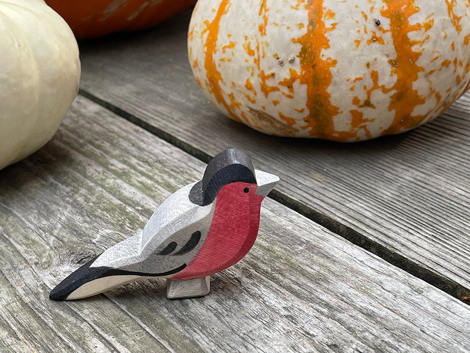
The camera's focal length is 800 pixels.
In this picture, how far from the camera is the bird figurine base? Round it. around 34 cm
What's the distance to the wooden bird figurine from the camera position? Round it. around 31 cm
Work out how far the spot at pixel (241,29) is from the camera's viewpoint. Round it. around 44 cm
